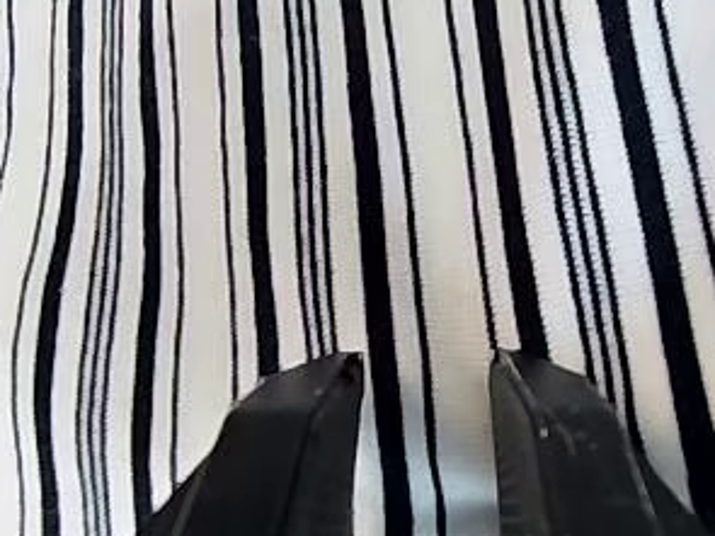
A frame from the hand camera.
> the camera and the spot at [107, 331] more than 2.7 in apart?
Yes
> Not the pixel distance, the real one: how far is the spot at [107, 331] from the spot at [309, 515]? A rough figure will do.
Around 3 in
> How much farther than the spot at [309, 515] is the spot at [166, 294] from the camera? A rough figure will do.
Around 3 in
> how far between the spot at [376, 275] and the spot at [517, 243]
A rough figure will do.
Around 1 in
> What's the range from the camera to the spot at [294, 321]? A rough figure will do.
Around 5 in
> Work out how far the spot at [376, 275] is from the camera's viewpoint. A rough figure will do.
Around 4 in
